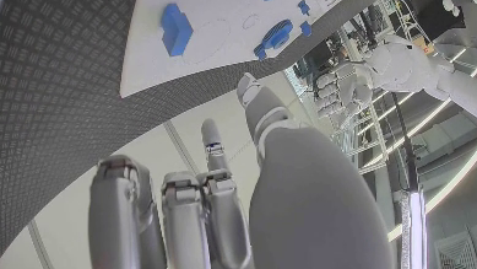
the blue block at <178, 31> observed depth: 9.0 cm
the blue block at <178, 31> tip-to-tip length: 3.1 cm
